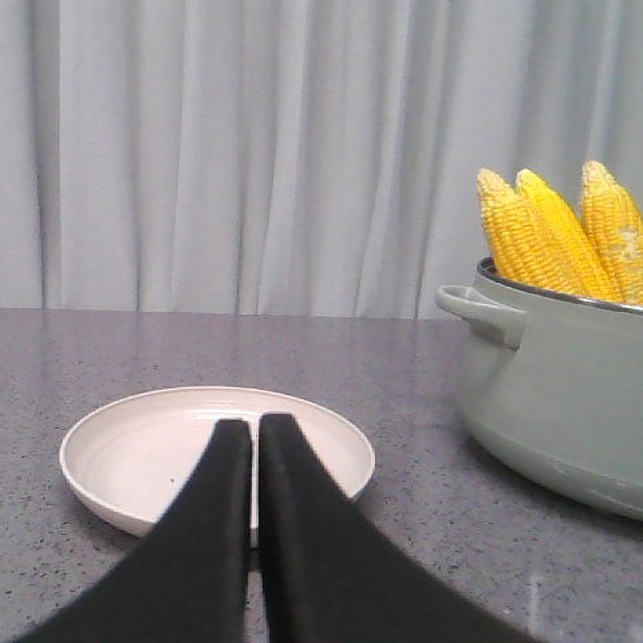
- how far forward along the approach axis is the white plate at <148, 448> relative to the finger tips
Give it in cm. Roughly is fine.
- 28 cm
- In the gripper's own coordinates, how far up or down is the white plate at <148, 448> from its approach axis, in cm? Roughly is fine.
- down: 19 cm
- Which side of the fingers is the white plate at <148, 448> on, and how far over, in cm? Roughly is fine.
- left: 7 cm
